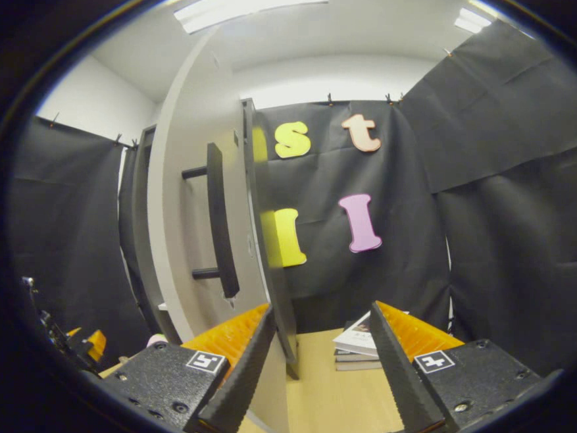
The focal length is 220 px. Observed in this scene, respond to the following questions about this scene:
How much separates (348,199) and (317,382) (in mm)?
870

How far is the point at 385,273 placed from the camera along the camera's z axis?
902mm

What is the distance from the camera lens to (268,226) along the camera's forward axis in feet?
1.981

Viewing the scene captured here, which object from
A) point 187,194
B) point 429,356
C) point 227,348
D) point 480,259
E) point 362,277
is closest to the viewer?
point 429,356

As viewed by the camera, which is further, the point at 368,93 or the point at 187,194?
the point at 368,93

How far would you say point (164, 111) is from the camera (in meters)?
0.148

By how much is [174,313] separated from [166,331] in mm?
581

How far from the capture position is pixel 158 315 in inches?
19.38

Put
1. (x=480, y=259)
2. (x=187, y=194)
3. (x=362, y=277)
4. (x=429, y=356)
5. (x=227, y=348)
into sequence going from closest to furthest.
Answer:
(x=429, y=356), (x=227, y=348), (x=187, y=194), (x=480, y=259), (x=362, y=277)

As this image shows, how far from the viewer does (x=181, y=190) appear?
16.7 cm

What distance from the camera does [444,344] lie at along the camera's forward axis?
0.214 ft

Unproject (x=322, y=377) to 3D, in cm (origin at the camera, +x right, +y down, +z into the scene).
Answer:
(7.9, 56.8, 47.3)

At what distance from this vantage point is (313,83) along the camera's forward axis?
3.873 ft

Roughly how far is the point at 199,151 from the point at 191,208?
0.080 metres

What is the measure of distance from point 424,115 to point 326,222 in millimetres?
814

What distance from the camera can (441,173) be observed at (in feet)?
2.562

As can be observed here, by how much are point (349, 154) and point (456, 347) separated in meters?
1.079

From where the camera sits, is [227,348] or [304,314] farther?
[304,314]

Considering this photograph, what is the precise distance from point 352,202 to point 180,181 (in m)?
0.892

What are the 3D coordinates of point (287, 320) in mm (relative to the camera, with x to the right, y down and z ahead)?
(-12, 340, 549)

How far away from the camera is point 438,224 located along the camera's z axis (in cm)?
84.7

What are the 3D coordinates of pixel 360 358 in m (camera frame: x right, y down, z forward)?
(0.199, 0.493, 0.479)
